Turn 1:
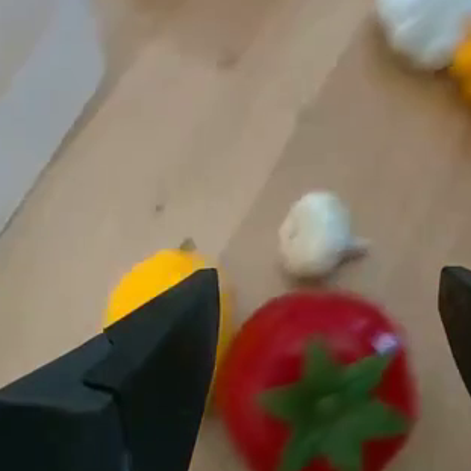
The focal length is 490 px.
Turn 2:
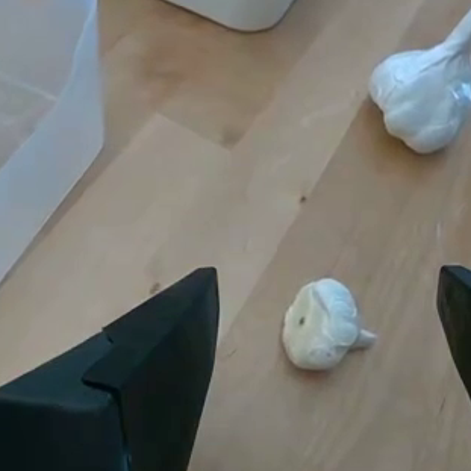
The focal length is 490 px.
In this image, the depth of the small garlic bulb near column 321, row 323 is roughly 19.3 centimetres.
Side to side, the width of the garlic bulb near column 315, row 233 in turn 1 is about 3.5 centimetres.
